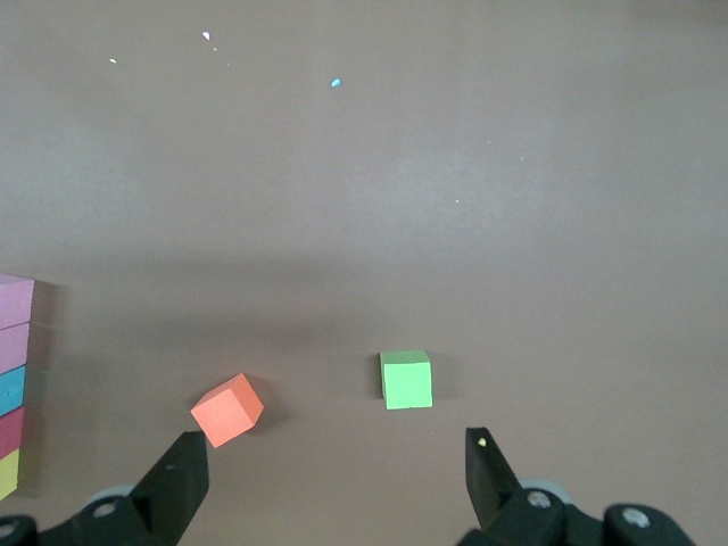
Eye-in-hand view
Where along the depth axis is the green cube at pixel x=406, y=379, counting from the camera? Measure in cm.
55.3 centimetres
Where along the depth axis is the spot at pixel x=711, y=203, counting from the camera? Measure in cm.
58.7 centimetres
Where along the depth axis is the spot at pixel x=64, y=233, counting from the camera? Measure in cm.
59.0 centimetres
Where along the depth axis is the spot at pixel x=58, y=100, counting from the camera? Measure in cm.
56.9 centimetres
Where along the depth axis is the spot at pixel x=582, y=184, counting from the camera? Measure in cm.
58.4 centimetres
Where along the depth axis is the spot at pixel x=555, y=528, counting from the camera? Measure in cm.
9.5 centimetres
